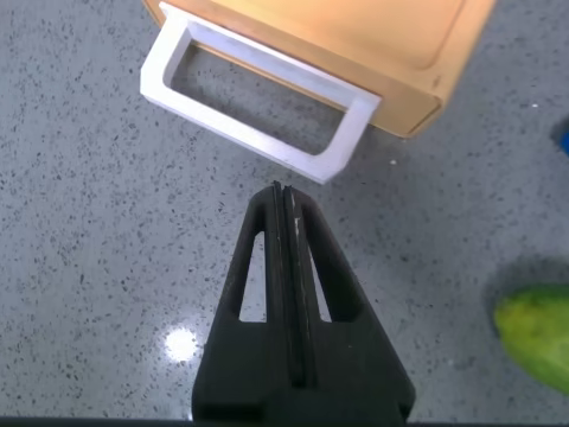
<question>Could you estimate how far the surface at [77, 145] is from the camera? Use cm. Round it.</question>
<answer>The camera is 28 centimeters from the surface at [77, 145].</answer>
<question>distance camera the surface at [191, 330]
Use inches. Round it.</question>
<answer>The depth is 11 inches.</answer>
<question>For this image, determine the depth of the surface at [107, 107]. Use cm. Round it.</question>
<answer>Its depth is about 29 centimeters.</answer>
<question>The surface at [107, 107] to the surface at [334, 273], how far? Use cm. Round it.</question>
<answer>Approximately 26 centimeters.</answer>
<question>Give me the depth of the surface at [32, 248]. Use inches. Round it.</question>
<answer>Around 11 inches.</answer>
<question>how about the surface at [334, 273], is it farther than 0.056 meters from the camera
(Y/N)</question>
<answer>Y</answer>
